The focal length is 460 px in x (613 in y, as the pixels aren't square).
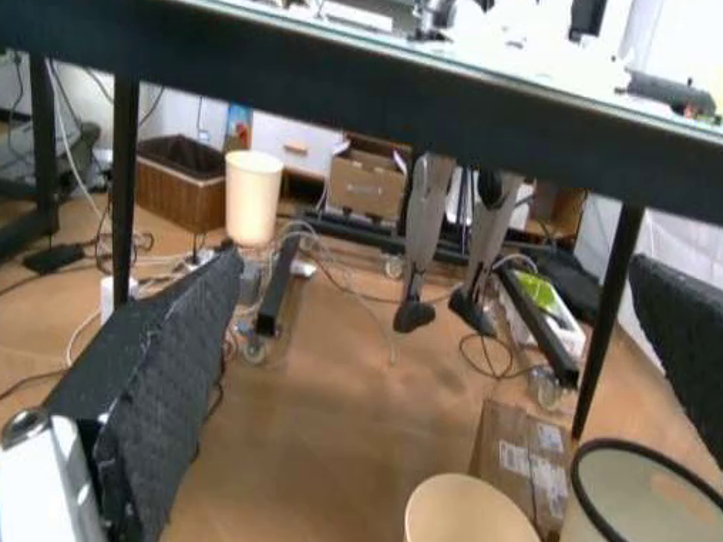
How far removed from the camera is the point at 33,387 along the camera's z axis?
1.16 m

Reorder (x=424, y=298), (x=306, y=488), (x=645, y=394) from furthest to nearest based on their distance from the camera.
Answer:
(x=424, y=298) → (x=645, y=394) → (x=306, y=488)

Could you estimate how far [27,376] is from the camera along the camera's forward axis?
3.915 feet

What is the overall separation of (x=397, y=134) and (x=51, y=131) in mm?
1782

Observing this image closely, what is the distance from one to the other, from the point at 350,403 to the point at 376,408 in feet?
0.25

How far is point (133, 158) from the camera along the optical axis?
103.3cm

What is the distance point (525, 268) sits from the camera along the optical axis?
7.349 feet

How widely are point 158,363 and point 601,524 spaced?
1.875 feet

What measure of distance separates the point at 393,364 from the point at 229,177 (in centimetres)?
92.2

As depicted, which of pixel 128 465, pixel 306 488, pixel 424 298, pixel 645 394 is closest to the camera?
pixel 128 465

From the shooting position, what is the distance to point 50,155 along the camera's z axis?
5.468ft

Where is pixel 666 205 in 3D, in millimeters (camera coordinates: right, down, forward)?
(203, -32, 292)

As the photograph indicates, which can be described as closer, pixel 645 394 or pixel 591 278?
pixel 645 394

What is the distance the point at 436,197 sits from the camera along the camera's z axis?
4.030 feet

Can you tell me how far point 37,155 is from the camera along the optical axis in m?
1.66

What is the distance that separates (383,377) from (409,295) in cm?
26.8

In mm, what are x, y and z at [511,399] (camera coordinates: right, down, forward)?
(505, 321, 1519)

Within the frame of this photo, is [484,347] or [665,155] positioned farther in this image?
[484,347]

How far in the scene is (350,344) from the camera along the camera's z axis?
5.212ft

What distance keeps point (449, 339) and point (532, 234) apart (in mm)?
1021

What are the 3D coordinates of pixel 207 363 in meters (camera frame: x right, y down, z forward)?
(-0.035, 0.016, 0.106)

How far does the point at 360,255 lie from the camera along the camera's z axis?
2195 mm

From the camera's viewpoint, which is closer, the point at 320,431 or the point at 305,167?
the point at 320,431
